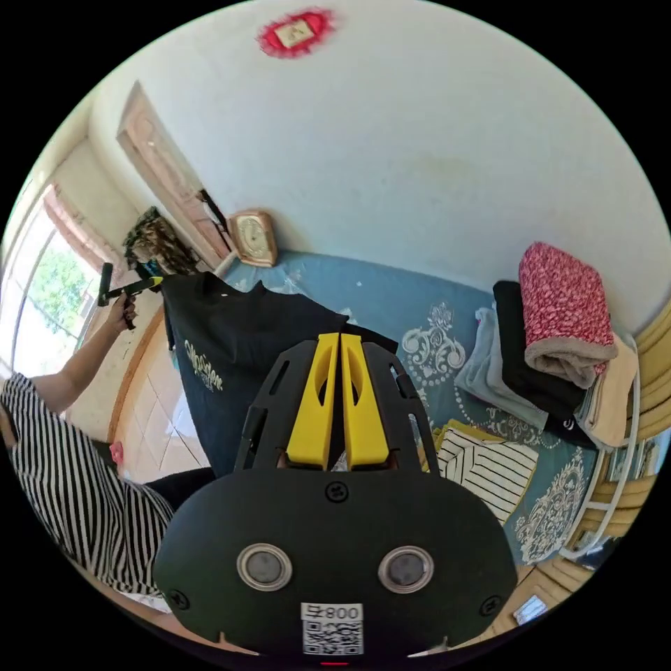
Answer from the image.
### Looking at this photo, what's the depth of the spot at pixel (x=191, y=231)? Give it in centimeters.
166.8 cm from the camera.

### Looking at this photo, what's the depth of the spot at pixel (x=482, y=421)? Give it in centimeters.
53.6 cm from the camera.

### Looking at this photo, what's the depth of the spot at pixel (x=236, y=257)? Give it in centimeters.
126.4 cm from the camera.

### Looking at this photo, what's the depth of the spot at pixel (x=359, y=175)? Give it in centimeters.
55.8 cm from the camera.

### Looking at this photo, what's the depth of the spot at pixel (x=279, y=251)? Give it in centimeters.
119.5 cm from the camera.

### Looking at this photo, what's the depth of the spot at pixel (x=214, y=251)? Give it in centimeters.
208.7 cm from the camera.

